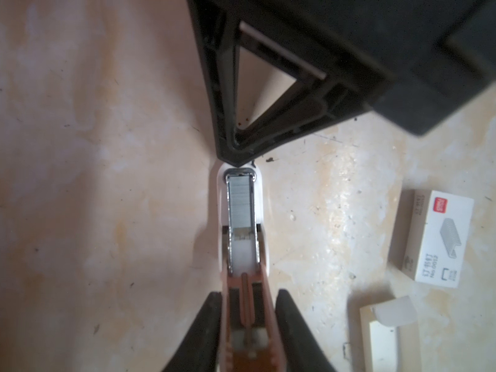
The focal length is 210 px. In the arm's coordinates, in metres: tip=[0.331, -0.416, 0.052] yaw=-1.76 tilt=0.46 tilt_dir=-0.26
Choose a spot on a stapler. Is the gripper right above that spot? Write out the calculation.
Stapler: at (241, 258)
Going straight down, the gripper lands at: (244, 267)
Gap right in the image: about -0.002 m
Gap up in the image: about 0.014 m
Image right, in the arm's axes = (cos(yaw), sin(yaw)) = (cos(-1.76), sin(-1.76)) = (-0.188, -0.982)
Image up, in the arm's axes = (-sin(yaw), cos(yaw)) = (0.982, -0.188)
Move = gap right * image right + gap up * image up = -0.002 * (-0.188, -0.982) + 0.014 * (0.982, -0.188) = (0.014, -0.001) m
Goal = tip + move = (0.331, -0.416) + (0.014, -0.001) = (0.345, -0.417) m
Distance to move = sqrt(0.014^2 + (-0.001)^2) = 0.014 m
Lined up (within 0.02 m)? 0.014 < 0.02, so yes
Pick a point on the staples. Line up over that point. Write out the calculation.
Staples: at (239, 203)
Going straight down, the gripper lands at: (244, 267)
Gap right in the image: about -0.003 m
Gap up in the image: about 0.040 m
Image right, in the arm's axes = (cos(yaw), sin(yaw)) = (cos(-1.76), sin(-1.76)) = (-0.188, -0.982)
Image up, in the arm's axes = (-sin(yaw), cos(yaw)) = (0.982, -0.188)
Move = gap right * image right + gap up * image up = -0.003 * (-0.188, -0.982) + 0.040 * (0.982, -0.188) = (0.040, -0.005) m
Goal = tip + move = (0.331, -0.416) + (0.040, -0.005) = (0.371, -0.421) m
Distance to move = sqrt(0.040^2 + (-0.005)^2) = 0.040 m
Lined up before the move (within 0.02 m)? 0.040 >= 0.02, so no
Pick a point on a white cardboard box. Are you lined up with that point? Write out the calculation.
White cardboard box: at (435, 238)
Going straight down, the gripper lands at: (244, 267)
Gap right in the image: about 0.119 m
Gap up in the image: about 0.018 m
Image right, in the arm's axes = (cos(yaw), sin(yaw)) = (cos(-1.76), sin(-1.76)) = (-0.188, -0.982)
Image up, in the arm's axes = (-sin(yaw), cos(yaw)) = (0.982, -0.188)
Move = gap right * image right + gap up * image up = 0.119 * (-0.188, -0.982) + 0.018 * (0.982, -0.188) = (-0.005, -0.120) m
Goal = tip + move = (0.331, -0.416) + (-0.005, -0.120) = (0.326, -0.536) m
Distance to move = sqrt((-0.005)^2 + (-0.120)^2) = 0.120 m
Lined up (within 0.02 m)? 0.120 >= 0.02, so no
